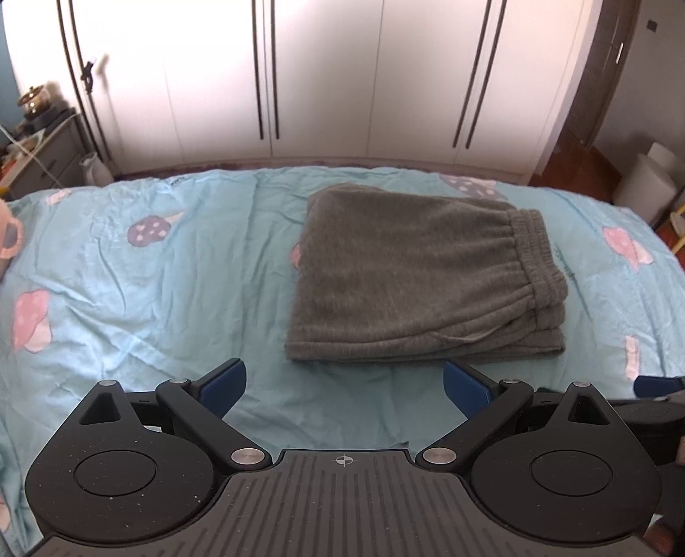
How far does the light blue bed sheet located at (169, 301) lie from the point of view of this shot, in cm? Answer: Approx. 38.9 centimeters
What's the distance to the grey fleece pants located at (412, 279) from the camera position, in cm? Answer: Approx. 37.7 centimeters
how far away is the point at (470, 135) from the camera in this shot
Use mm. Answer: Approx. 1263 millimeters
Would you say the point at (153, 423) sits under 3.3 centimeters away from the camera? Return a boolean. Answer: False
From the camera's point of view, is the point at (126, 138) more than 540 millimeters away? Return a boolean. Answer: True
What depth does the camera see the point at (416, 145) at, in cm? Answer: Approx. 131.1 centimeters
